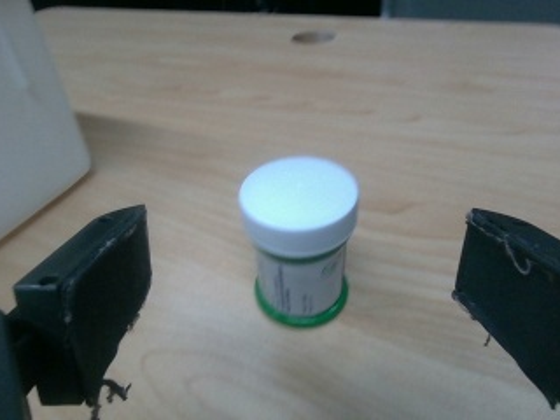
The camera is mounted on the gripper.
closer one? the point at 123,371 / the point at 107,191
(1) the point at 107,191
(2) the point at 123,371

(2) the point at 123,371

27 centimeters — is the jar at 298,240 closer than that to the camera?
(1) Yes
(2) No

(1) Yes

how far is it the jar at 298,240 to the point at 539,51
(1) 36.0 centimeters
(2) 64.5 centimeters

(1) 36.0 centimeters

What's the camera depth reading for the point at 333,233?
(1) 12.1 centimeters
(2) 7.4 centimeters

(1) 12.1 centimeters

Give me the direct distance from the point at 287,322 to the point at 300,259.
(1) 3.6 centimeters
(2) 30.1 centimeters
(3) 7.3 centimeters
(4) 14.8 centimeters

(1) 3.6 centimeters

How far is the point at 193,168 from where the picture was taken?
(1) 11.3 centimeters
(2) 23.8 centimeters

(2) 23.8 centimeters

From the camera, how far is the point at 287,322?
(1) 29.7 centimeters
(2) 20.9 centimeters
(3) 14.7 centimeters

(3) 14.7 centimeters

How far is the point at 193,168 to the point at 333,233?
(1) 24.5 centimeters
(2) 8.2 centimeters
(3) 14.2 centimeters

(3) 14.2 centimeters

